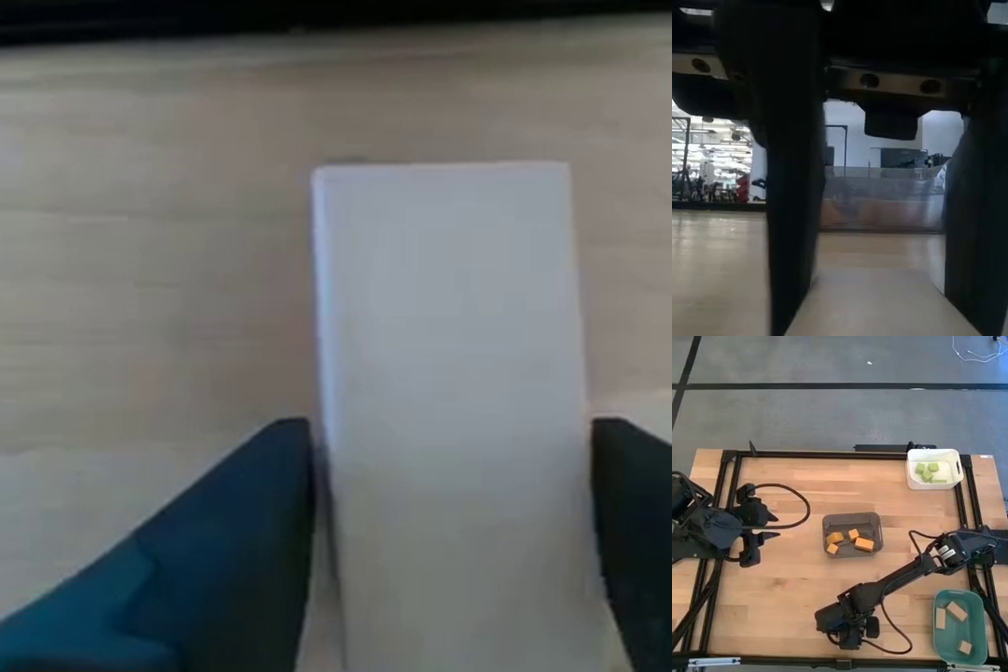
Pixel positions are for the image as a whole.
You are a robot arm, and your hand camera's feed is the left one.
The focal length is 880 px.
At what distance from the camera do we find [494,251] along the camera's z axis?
0.096 meters

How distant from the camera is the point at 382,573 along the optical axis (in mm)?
91

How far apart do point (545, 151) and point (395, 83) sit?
2.0cm

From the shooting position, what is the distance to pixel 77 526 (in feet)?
0.329

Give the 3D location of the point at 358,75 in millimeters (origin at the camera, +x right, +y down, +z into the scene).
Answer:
(3, -32, 108)

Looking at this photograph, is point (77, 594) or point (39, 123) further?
point (39, 123)

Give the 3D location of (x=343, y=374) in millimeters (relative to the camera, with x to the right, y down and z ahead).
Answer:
(1, 4, 94)

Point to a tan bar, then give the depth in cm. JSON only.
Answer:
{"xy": [447, 425], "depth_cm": 9.4}

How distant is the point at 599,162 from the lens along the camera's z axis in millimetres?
109

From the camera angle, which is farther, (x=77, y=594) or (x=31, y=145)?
(x=31, y=145)

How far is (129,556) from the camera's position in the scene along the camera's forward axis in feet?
0.234

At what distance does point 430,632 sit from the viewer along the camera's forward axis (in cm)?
9.1

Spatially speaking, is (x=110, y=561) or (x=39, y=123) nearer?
(x=110, y=561)

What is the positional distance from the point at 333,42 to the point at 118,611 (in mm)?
73

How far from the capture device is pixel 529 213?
0.318 feet

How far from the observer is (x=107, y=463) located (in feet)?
0.332
